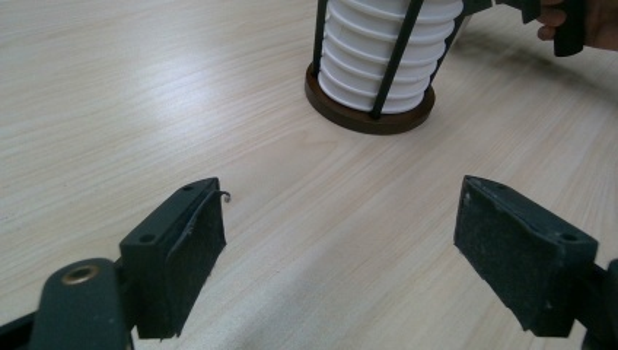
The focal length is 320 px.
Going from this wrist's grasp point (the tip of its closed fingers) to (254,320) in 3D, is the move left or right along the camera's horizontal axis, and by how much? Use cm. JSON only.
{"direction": "left", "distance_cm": 3.4}

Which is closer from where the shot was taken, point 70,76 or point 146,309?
point 146,309

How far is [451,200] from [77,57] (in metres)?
0.311

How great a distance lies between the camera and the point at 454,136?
245 millimetres

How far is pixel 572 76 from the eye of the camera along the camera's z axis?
33.4 centimetres

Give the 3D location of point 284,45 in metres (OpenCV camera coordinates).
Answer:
(-0.024, -0.127, 0.309)

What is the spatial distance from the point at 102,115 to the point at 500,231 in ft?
0.795

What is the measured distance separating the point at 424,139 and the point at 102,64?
26.5 cm

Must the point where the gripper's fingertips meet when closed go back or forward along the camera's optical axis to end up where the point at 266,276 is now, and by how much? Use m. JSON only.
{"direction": "forward", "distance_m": 0.042}

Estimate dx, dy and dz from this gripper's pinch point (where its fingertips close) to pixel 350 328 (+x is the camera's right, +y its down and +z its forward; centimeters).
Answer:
(0.9, 6.3, 3.0)

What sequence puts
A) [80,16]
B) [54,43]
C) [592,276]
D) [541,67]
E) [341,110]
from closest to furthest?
[592,276], [341,110], [54,43], [80,16], [541,67]

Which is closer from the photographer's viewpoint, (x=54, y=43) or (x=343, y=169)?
(x=343, y=169)

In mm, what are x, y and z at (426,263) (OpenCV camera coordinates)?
(63, 47, 170)

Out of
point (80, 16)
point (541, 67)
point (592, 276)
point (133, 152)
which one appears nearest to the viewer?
point (592, 276)

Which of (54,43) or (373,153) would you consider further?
(54,43)

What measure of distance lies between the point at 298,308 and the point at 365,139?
130 millimetres

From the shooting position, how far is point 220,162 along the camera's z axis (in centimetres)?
20.1

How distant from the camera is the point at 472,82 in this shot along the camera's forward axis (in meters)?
0.303

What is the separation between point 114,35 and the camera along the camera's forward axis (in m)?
0.290

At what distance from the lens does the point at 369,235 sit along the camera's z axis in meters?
0.177

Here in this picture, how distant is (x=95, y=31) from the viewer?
0.291m

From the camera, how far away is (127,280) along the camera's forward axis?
0.065m

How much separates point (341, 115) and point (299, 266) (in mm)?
116

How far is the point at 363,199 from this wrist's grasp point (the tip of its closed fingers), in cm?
8.4

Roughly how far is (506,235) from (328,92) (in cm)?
18.1

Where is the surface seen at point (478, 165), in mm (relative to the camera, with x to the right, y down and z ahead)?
(121, -7, 225)

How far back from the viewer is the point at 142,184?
18.4 centimetres
